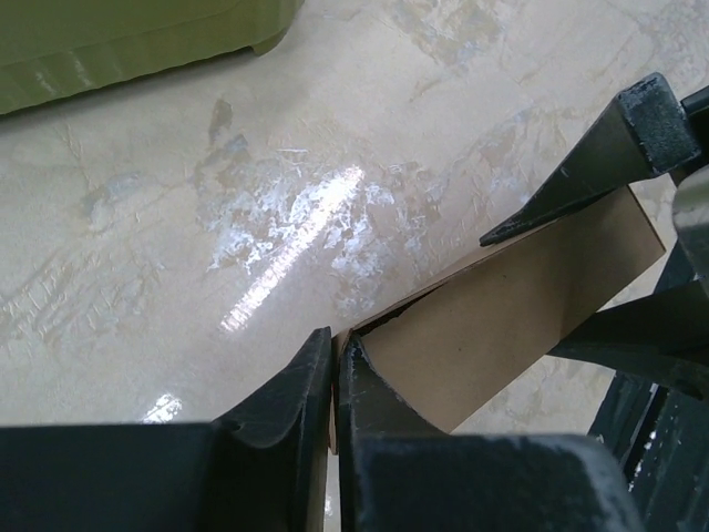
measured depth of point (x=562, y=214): 159 millimetres
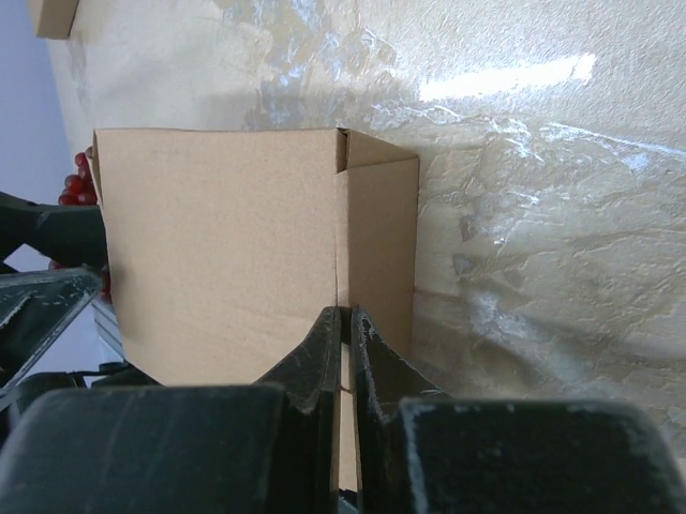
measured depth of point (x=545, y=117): 132 millimetres
